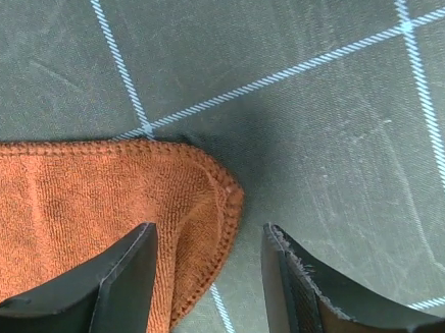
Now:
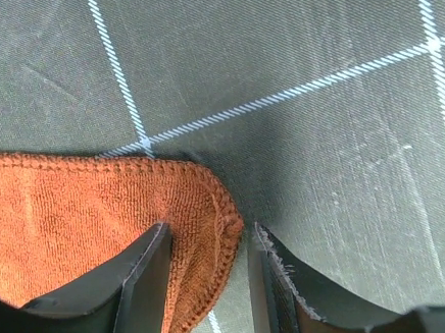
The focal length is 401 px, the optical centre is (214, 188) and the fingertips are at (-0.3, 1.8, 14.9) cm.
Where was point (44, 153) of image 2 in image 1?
[49, 140]
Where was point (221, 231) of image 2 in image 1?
[224, 202]
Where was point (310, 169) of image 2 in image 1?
[300, 146]
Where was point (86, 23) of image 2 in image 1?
[89, 19]
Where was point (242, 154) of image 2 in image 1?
[236, 134]
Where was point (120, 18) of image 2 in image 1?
[121, 13]
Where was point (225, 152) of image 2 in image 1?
[220, 133]
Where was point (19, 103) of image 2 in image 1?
[28, 96]
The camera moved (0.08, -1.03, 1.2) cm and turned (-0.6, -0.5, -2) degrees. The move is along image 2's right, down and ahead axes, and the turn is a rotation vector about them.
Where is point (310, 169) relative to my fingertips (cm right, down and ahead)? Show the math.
Match in image 1: (300, 146)
Lens distortion: small
With the camera's turn undone = (300, 146) rotated by (0.6, 0.5, 2) degrees = (305, 145)
Parallax in y = 145 - 169 = -24 px
Pixels from centre = 145 - 188 = -43 px
Depth = (focal length · move down - pixels from centre · move ahead) / parallax = (401 · (-1.03) - (-43) · 1.2) / (-24) = (-413.03 - (-51.6)) / (-24) = -361.43 / (-24) = 15.1 cm
Right of the camera = (x - centre x) · depth / focal length = (310 - 214) · 15.1 / 401 = 3.6 cm
Down from the camera = (y - centre y) · depth / focal length = (169 - 188) · 15.1 / 401 = -0.7 cm
Offset = (right, down, depth) - fingertips = (3.6, -0.7, 15.1) - (-0.3, 1.8, 14.9) = (3.9, -2.5, 0.2) cm
Between the fingers? no
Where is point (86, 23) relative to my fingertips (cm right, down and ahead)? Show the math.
Match in image 1: (89, 19)
Lens distortion: small
With the camera's turn undone = (89, 19) rotated by (0.6, 0.5, 2) degrees = (98, 10)
Parallax in y = 10 - 23 = -13 px
Pixels from centre = 10 - 188 = -178 px
Depth = (focal length · move down - pixels from centre · move ahead) / parallax = (401 · (-1.03) - (-178) · 1.2) / (-13) = (-413.03 - (-213.6)) / (-13) = -199.43 / (-13) = 15.3 cm
Right of the camera = (x - centre x) · depth / focal length = (86 - 214) · 15.3 / 401 = -4.9 cm
Down from the camera = (y - centre y) · depth / focal length = (23 - 188) · 15.3 / 401 = -6.3 cm
Offset = (right, down, depth) - fingertips = (-4.9, -6.3, 15.3) - (-0.3, 1.8, 14.9) = (-4.6, -8.1, 0.4) cm
Between the fingers? no
